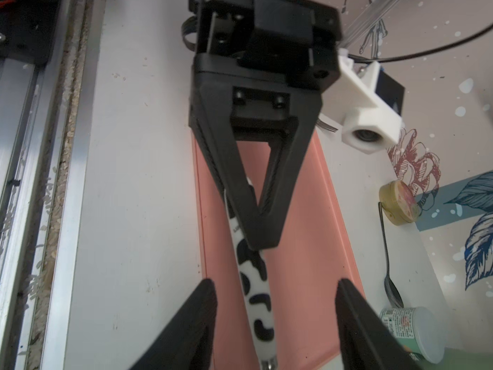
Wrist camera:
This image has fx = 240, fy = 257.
<question>I need the approach-axis distance from the fingertips to the pink tray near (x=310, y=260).
[A] 0.024 meters
[B] 0.100 meters
[C] 0.204 meters
[D] 0.049 meters</question>
<answer>[C]</answer>
<question>How much left-right adjustment before the fingers are lined up with the pink tray?
[A] 0.053 meters to the left
[B] 0.053 meters to the right</question>
<answer>[B]</answer>
